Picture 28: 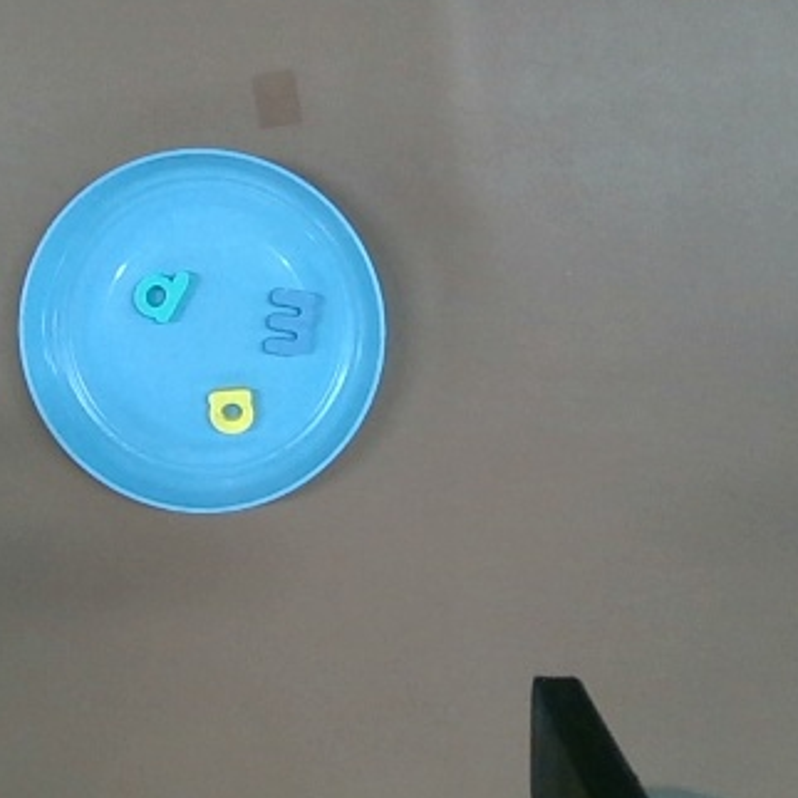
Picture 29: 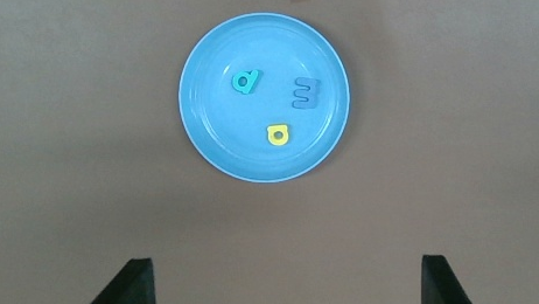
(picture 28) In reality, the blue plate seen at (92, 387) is 20 cm wide.
